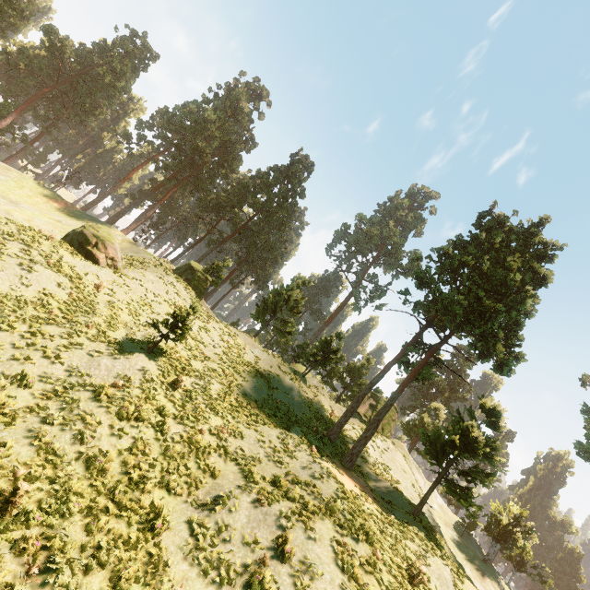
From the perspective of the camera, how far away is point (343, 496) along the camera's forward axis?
41.9 ft

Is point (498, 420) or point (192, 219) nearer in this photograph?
point (498, 420)

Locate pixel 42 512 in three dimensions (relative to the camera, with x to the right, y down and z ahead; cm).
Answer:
(-616, 530, 721)

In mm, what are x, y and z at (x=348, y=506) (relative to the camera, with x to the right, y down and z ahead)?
(2268, 8898, 12406)

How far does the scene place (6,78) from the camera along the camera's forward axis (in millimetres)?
61156

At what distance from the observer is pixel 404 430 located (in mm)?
44594

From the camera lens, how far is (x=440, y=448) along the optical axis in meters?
17.6

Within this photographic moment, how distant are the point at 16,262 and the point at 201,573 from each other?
1725 cm

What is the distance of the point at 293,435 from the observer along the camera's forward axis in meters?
17.0

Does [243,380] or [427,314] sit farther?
[427,314]

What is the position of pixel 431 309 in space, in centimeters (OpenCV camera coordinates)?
(1147, 120, 2472)

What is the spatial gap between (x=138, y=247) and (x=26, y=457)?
127 feet

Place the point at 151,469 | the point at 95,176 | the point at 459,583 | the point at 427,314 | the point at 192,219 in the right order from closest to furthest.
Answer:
the point at 151,469, the point at 459,583, the point at 427,314, the point at 192,219, the point at 95,176

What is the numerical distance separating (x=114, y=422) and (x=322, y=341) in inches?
883

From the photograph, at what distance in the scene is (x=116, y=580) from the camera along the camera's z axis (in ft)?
21.6

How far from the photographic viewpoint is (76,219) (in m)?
43.0

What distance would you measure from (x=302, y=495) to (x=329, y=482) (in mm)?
2323

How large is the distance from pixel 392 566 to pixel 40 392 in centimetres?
1476

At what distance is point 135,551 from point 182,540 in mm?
1333

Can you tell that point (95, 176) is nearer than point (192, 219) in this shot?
No

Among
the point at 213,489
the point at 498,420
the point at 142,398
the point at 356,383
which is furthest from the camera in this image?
the point at 356,383

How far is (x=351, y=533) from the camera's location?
11.1 m

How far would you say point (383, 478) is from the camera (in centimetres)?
2155
